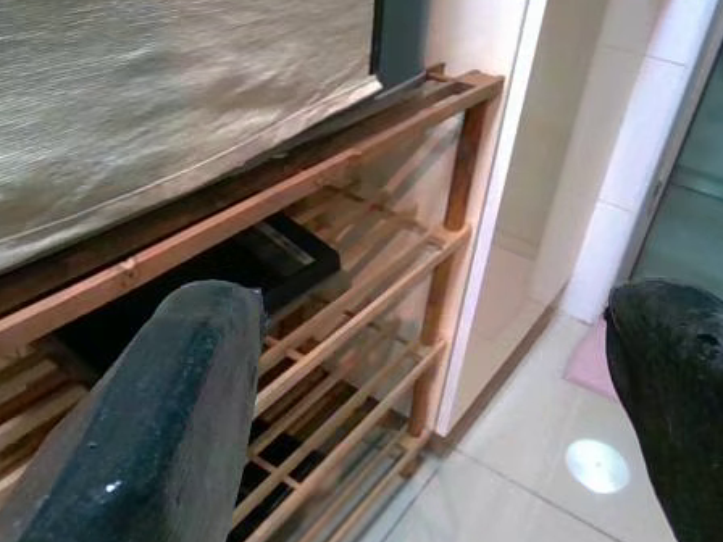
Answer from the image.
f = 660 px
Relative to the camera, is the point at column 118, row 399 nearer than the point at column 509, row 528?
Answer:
yes
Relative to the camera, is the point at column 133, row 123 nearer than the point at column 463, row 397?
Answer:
yes
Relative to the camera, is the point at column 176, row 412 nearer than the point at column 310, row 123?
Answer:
yes
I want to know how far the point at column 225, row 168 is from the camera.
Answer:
40.1 centimetres
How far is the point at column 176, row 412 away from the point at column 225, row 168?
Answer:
35.2 centimetres
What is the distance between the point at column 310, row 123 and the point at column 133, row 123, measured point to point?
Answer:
14.8 centimetres
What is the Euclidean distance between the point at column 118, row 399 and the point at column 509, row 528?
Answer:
101.6 centimetres
